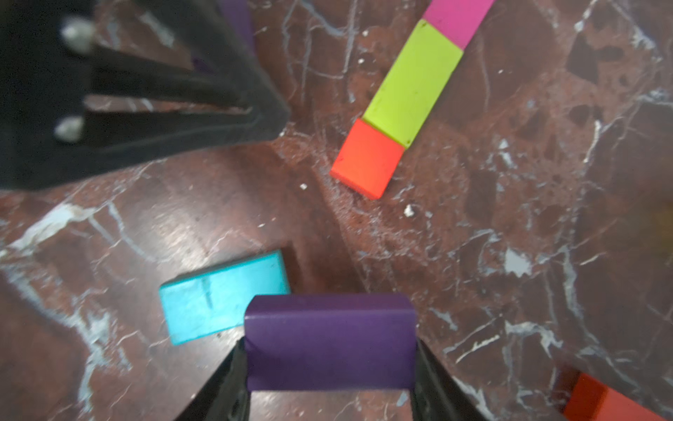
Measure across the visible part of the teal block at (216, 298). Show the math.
Real size ~ 6.3 cm
Edge pixels: (163, 314), (287, 277)
Size in pixels = sqrt((287 - 163)**2 + (314 - 277)**2) = 129 px
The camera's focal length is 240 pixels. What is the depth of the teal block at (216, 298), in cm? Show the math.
Distance from the camera = focal length * real size / size in pixels = 240 * 6.3 / 129 = 11.7 cm
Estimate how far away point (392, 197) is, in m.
0.142
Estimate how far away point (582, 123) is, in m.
0.153
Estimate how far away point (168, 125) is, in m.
0.077
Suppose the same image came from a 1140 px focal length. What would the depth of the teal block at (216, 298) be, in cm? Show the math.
Distance from the camera = focal length * real size / size in pixels = 1140 * 6.3 / 129 = 55.7 cm
